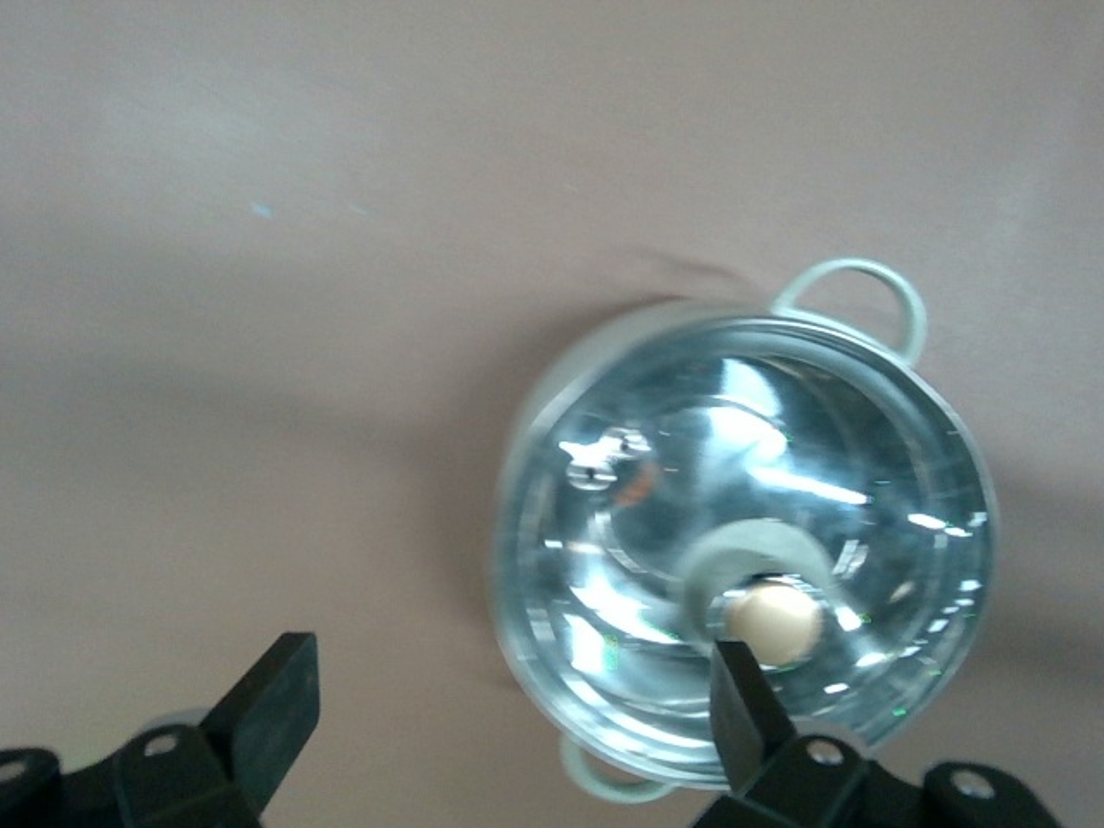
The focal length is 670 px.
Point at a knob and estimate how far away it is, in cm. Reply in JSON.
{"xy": [773, 623], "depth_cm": 26.3}
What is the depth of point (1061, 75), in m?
0.408
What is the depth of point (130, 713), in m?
0.484
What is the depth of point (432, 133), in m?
0.412
